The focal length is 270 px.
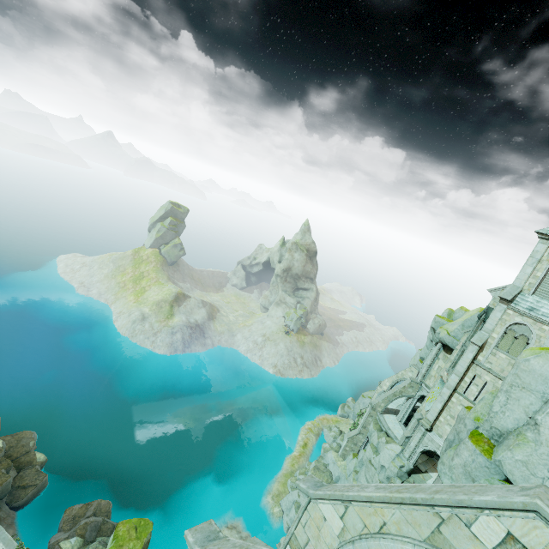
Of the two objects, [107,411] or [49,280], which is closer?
[107,411]

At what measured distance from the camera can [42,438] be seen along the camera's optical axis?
130 ft

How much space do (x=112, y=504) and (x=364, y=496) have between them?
4054 cm

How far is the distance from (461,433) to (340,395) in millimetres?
62123

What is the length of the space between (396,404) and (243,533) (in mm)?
26389

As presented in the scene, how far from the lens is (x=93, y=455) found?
41938 millimetres

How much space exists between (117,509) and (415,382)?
40.5 metres

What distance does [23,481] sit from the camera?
29.5 metres

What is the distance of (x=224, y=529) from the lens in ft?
107

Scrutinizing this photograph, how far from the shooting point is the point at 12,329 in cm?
5859

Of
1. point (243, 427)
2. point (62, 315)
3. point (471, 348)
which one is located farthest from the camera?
point (62, 315)

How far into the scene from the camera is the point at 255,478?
132 ft

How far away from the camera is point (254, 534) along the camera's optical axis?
3341 centimetres

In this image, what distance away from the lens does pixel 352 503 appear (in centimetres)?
852

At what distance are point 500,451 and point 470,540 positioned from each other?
4.67 metres

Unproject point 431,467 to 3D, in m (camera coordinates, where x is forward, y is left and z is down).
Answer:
(31.83, -18.25, 22.43)

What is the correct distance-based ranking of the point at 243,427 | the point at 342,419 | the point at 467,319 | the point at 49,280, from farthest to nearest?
the point at 49,280 > the point at 342,419 > the point at 243,427 > the point at 467,319

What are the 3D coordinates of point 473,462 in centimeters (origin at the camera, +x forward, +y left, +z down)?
(979, -708, 671)

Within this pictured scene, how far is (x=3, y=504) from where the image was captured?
89.8 feet

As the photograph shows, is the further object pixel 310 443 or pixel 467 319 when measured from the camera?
pixel 310 443

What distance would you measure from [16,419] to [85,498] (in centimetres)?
1993

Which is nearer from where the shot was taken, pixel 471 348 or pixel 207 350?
pixel 471 348

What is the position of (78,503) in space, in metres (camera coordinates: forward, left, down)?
(32.25, 23.03, 26.86)
